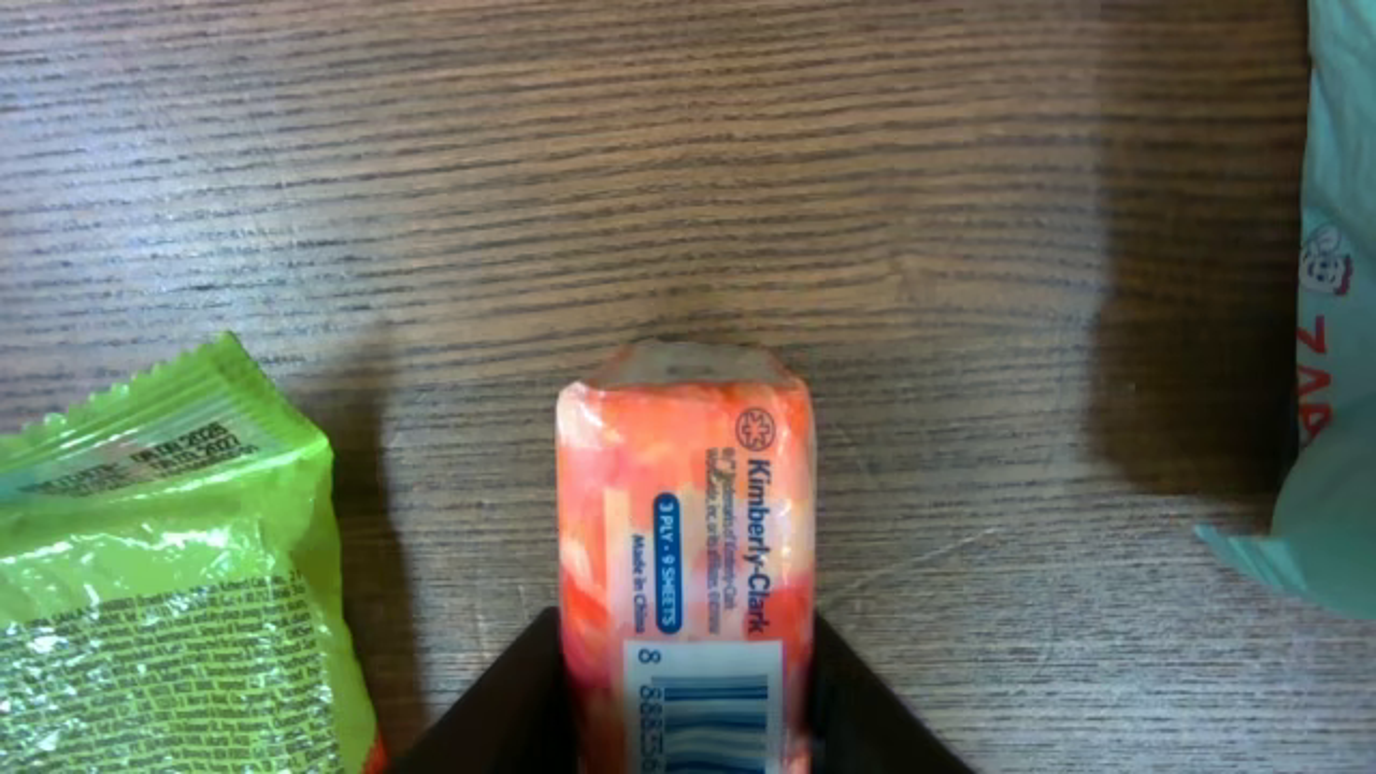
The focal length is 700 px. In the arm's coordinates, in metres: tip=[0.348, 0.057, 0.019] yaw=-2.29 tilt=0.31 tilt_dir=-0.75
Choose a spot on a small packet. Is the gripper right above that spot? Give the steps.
Small packet: pixel (179, 667)
Spot straight below the gripper: (679, 641)
Gap right in the picture ≈ -0.081 m
Gap up in the picture ≈ -0.014 m
Picture right, in the arm's axes = (cos(yaw), sin(yaw)) = (cos(-2.29), sin(-2.29)) = (-0.659, -0.752)
Picture up, in the arm's axes = (-sin(yaw), cos(yaw)) = (0.752, -0.659)
Move = gap right × picture right + gap up × picture up = -0.081 × (-0.659, -0.752) + (-0.014) × (0.752, -0.659) = (0.043, 0.070) m
Goal = tip + move = (0.348, 0.057) + (0.043, 0.070) = (0.391, 0.127) m
Length of the move = √(0.043² + 0.070²) = 0.082 m
Lined up (within 0.02 m)? 0.082 ≥ 0.02, so no
